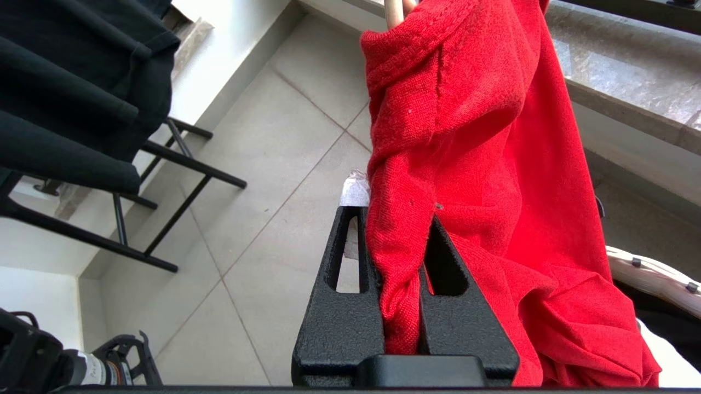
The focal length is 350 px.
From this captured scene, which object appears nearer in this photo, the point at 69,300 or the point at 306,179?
the point at 306,179

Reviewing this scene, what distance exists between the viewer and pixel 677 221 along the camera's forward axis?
22.88 inches

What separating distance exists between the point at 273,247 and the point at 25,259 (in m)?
1.03

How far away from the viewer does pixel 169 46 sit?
61.9 cm

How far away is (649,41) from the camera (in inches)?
17.02

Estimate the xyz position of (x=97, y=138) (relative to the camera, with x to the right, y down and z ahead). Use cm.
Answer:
(-38.5, -8.9, 53.4)

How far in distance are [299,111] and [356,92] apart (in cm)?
23.5

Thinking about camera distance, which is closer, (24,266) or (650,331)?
(650,331)

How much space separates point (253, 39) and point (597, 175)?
1245 millimetres

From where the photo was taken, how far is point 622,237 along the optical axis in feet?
2.01

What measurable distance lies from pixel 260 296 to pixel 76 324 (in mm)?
844

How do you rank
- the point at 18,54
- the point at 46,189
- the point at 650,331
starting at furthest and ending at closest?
1. the point at 46,189
2. the point at 18,54
3. the point at 650,331

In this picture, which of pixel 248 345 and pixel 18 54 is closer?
pixel 18 54

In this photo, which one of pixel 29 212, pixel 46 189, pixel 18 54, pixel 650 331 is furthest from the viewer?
pixel 46 189

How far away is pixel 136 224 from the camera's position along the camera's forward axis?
154.7 cm

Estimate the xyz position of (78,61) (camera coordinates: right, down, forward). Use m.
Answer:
(-0.396, -0.197, 0.511)

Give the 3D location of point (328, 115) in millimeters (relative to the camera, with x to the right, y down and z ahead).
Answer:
(-77, -262, 1135)

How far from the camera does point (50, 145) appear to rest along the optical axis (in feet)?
1.44

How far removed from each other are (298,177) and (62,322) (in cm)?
104.5

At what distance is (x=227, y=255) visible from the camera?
3.872 feet

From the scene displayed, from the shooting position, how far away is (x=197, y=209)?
53.40 inches

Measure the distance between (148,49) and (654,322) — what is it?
750mm

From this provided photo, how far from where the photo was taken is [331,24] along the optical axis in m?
1.30
